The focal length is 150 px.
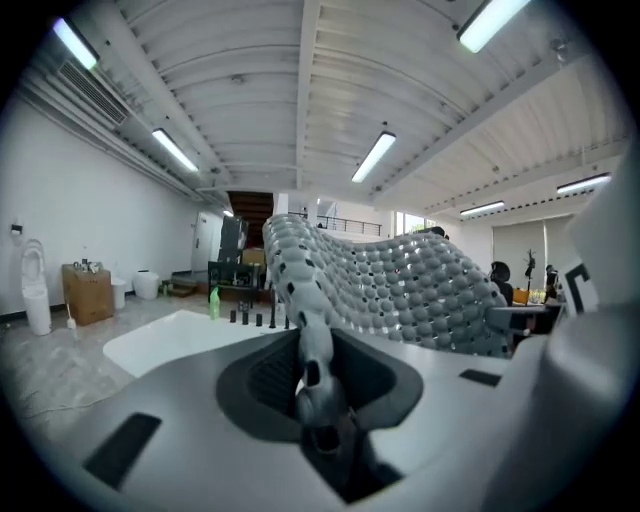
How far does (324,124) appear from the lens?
165.5cm

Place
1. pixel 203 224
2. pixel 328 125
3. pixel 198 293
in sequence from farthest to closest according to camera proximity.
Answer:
pixel 203 224, pixel 198 293, pixel 328 125

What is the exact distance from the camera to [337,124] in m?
1.635

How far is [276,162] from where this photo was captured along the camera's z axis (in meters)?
2.604

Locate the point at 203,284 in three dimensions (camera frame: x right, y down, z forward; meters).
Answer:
(-2.723, 0.662, 3.028)

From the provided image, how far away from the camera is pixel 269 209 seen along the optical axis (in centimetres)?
395.2

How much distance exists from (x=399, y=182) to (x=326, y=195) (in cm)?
166.6

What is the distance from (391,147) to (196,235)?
5442 millimetres

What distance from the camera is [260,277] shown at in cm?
341.5

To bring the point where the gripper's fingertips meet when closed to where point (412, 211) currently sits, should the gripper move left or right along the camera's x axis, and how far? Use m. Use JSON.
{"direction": "right", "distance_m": 2.695}

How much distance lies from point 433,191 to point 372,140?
2201 mm

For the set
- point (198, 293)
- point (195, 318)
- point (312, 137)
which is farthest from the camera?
point (198, 293)

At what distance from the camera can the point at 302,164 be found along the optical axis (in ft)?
7.965

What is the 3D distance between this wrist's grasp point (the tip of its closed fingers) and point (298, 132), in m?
2.347

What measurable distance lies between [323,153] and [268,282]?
2.851 m

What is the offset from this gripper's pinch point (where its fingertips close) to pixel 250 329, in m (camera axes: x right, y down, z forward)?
(-0.469, 0.438, 0.798)

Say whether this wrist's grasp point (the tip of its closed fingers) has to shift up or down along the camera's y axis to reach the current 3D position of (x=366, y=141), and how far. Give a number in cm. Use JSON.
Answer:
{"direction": "up", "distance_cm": 176.8}

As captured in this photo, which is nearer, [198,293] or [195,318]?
[195,318]

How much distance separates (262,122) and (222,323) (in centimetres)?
243.0

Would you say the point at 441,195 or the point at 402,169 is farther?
the point at 441,195

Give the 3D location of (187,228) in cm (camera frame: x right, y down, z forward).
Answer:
(-377.8, -80.4, 350.0)

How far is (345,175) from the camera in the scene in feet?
9.574

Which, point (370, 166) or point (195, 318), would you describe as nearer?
point (195, 318)

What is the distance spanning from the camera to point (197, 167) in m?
2.032

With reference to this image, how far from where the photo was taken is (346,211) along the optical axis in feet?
18.303

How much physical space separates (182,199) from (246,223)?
1.962 meters

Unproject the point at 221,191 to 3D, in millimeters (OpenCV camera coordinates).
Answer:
(-2604, -1734, 3444)
